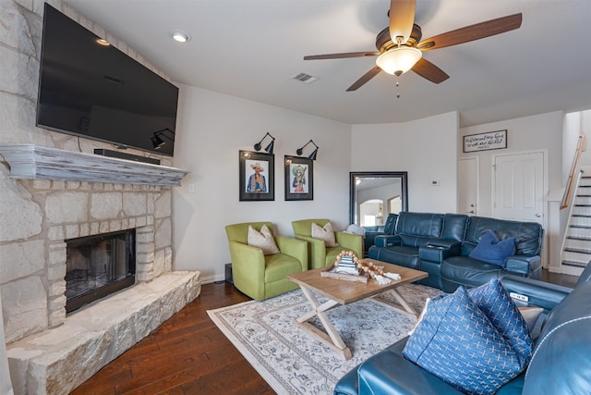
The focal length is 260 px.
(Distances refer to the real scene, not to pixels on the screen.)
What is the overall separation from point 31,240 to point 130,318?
2.88 ft

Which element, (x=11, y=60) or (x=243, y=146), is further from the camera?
(x=243, y=146)

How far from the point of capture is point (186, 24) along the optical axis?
7.22 feet

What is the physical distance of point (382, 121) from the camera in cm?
514

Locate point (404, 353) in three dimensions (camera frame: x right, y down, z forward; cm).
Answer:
(46, 66, 111)

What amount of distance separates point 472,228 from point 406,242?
90cm

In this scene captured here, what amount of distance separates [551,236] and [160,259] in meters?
5.97

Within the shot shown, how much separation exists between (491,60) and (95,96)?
3722 mm

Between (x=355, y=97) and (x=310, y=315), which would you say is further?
(x=355, y=97)

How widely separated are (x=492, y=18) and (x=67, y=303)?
4.03 metres

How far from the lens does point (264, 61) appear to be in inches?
110

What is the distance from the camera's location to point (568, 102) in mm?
3980

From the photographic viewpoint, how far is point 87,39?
1.98 m

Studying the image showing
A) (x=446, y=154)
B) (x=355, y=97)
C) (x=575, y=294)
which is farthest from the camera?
(x=446, y=154)

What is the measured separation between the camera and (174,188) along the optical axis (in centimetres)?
334

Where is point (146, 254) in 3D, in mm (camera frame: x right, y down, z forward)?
(-1596, 613, 2828)

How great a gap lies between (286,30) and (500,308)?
239cm

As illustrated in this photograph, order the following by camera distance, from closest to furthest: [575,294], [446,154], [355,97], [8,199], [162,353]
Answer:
[575,294]
[8,199]
[162,353]
[355,97]
[446,154]

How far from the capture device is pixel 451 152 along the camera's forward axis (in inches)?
178

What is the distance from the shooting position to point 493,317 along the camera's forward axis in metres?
1.08

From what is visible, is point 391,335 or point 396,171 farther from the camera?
point 396,171

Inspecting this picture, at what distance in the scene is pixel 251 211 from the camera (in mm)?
4020

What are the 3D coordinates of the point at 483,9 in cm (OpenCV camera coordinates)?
(141, -140, 198)
